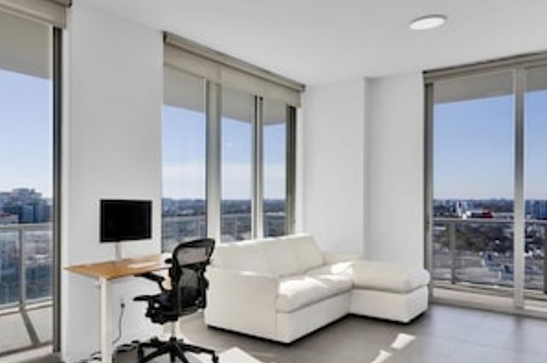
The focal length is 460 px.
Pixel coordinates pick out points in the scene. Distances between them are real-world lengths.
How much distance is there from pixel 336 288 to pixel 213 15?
2994 millimetres

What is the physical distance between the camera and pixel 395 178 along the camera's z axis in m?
6.66

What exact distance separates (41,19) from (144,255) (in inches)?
86.1

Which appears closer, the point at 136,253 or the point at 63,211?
the point at 63,211

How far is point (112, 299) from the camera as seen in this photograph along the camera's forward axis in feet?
12.5

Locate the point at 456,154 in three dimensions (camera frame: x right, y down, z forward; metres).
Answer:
(2.12, -0.31, 6.48)

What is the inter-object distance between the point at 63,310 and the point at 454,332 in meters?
3.76

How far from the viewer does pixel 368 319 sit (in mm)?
5371

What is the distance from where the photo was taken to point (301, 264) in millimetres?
5784

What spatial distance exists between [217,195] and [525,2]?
3242mm

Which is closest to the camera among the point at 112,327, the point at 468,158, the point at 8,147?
the point at 8,147

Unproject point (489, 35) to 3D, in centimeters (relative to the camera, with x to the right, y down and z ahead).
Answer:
(198, -140, 525)

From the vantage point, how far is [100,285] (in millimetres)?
3553

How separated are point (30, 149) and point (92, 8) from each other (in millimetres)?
1298

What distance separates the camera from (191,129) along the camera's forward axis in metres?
5.27

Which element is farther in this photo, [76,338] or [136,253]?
[136,253]

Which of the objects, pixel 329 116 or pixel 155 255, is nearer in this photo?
pixel 155 255

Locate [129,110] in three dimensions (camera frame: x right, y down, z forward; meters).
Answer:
(-1.32, -0.64, 4.02)

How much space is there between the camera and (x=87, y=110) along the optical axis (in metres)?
3.61

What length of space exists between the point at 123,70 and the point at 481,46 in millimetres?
3815

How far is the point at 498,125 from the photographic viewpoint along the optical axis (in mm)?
6283

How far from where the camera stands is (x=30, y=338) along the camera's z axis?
145 inches

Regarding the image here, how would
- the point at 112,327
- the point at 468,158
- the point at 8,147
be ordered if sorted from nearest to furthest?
the point at 8,147 → the point at 112,327 → the point at 468,158
